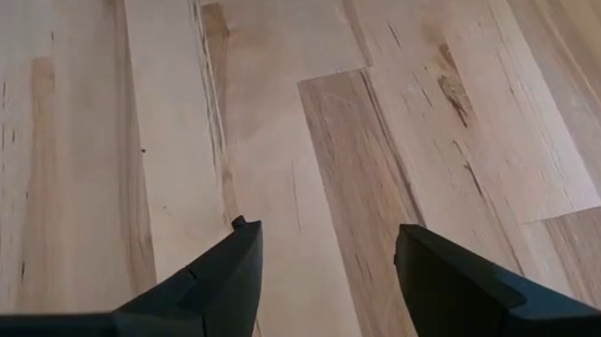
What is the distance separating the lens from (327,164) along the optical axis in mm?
190

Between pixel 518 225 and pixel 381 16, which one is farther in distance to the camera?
pixel 381 16

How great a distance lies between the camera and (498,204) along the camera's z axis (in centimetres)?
18.3

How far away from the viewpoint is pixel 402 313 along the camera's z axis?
16.9 centimetres

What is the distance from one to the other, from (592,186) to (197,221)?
0.20 metres

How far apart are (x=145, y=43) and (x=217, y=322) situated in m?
0.19

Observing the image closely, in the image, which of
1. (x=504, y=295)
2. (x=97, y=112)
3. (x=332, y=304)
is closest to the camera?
(x=504, y=295)

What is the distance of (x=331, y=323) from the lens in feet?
0.55

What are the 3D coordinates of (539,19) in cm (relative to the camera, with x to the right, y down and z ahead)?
(13.9, -8.7, 21.4)

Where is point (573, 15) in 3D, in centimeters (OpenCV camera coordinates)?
(15.9, -8.9, 21.5)

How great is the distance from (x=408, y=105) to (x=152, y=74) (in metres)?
0.14

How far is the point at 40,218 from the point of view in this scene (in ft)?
0.60

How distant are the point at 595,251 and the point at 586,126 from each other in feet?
0.22

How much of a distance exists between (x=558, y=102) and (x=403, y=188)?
0.327 feet

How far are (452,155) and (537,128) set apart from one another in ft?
0.16

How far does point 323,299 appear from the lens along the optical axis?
6.75 inches

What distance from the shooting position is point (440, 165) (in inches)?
7.45

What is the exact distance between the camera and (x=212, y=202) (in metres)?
0.18

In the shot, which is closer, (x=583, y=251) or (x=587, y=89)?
(x=583, y=251)

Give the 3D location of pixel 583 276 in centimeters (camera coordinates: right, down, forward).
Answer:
(13.3, 5.1, 17.3)

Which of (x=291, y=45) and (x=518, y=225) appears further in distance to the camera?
(x=291, y=45)

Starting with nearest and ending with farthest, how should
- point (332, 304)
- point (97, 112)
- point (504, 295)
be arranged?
point (504, 295)
point (332, 304)
point (97, 112)

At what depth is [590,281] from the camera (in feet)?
0.56
